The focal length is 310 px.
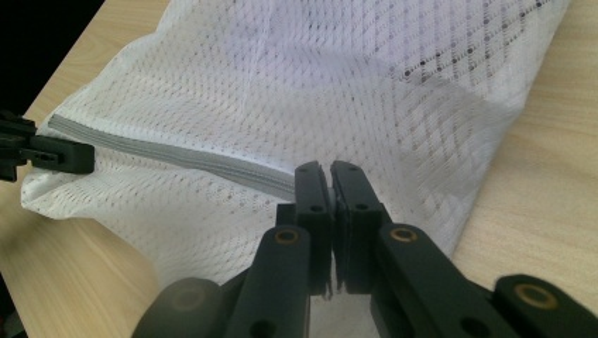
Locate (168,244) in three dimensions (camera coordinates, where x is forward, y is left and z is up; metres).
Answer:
(0.181, 0.077, -0.045)

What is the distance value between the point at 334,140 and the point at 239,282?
10.9 centimetres

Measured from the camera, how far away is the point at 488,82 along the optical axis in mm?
124

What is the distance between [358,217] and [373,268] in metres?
0.013

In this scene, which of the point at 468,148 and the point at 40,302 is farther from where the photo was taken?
the point at 40,302

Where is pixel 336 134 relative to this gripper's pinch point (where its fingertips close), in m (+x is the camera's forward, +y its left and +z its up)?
(0.049, -0.011, 0.025)

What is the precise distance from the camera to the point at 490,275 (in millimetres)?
126

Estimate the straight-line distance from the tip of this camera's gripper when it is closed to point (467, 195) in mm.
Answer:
58

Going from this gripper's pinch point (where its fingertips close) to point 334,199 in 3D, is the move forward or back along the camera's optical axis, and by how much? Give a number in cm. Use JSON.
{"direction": "back", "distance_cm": 2.4}

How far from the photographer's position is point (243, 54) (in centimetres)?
20.3

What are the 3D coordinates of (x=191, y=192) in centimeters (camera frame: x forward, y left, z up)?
(17.5, 6.1, -1.3)

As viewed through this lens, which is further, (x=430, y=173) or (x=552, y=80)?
(x=552, y=80)

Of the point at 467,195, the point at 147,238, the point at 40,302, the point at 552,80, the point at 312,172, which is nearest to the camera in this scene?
the point at 312,172

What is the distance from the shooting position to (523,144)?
5.38 inches

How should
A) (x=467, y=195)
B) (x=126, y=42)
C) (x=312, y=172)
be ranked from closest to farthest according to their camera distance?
(x=312, y=172), (x=467, y=195), (x=126, y=42)

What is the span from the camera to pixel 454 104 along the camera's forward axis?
0.429 feet

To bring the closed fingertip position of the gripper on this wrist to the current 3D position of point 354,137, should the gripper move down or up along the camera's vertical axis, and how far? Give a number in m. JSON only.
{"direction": "up", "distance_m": 0.022}

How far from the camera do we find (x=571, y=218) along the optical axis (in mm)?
120

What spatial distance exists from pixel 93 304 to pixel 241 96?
0.618ft

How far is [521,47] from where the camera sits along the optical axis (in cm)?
12.0

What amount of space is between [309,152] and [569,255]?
0.118 meters

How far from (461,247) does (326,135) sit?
0.082 m

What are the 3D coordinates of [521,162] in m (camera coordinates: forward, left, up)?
(0.134, -0.098, 0.003)

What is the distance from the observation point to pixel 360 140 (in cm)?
15.0

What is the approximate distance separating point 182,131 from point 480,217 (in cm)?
17.1

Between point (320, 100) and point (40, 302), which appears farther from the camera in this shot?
point (40, 302)

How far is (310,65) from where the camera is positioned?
0.176m
